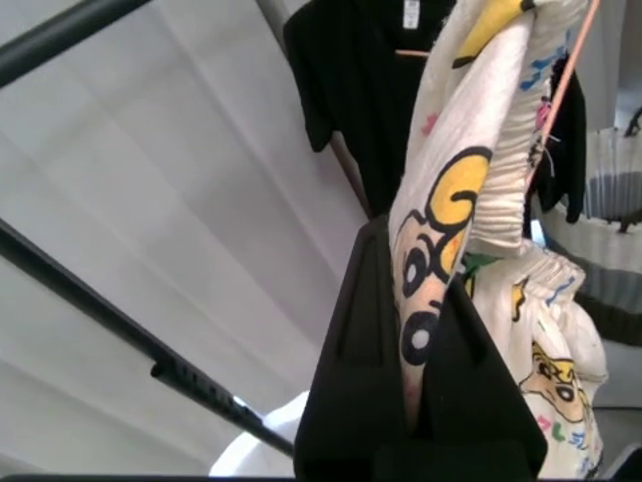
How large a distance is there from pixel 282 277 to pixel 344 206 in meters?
0.22

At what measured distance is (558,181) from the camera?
0.60m

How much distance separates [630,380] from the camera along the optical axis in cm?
97.5

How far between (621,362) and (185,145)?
1.11 metres

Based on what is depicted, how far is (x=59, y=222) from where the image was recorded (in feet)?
2.48

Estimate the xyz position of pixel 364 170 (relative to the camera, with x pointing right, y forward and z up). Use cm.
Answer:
(8.2, 80.0, 13.0)

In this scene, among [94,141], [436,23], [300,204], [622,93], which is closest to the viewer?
[436,23]

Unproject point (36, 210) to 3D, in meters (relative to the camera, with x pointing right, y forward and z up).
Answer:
(-0.456, 0.733, 0.048)

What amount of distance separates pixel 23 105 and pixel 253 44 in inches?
14.27

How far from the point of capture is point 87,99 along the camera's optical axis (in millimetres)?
687

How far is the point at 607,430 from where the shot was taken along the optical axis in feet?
2.43

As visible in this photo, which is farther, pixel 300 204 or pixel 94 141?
pixel 300 204

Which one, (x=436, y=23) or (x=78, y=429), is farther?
(x=78, y=429)

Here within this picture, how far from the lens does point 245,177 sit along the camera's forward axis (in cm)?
86.2

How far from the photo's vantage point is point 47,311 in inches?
32.87

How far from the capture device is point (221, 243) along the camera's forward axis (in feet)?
2.94

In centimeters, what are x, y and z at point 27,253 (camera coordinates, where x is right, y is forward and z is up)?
(-29.5, 46.0, -1.3)

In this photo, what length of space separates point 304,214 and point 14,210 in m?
0.51

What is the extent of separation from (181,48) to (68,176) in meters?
0.27

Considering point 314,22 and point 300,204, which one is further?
point 300,204

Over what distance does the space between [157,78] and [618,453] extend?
1011 mm

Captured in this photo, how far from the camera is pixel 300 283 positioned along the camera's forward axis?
1.03 metres

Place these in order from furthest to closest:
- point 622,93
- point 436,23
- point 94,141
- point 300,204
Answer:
1. point 622,93
2. point 300,204
3. point 94,141
4. point 436,23
